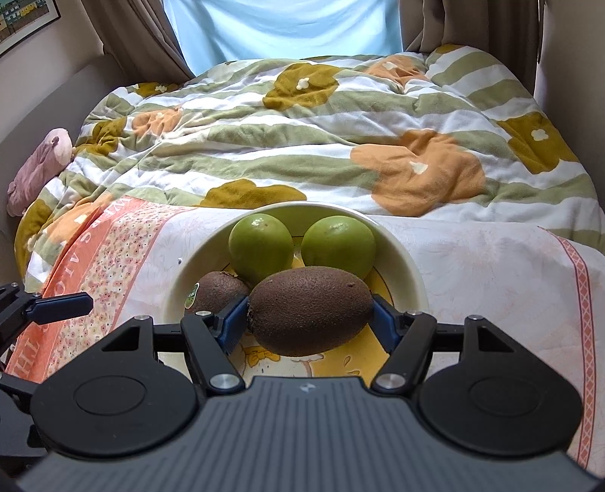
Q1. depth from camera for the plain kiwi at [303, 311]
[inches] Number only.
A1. 4.6

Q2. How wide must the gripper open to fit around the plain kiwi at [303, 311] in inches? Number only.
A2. 1.6

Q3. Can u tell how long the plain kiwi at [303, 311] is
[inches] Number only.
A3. 2.3

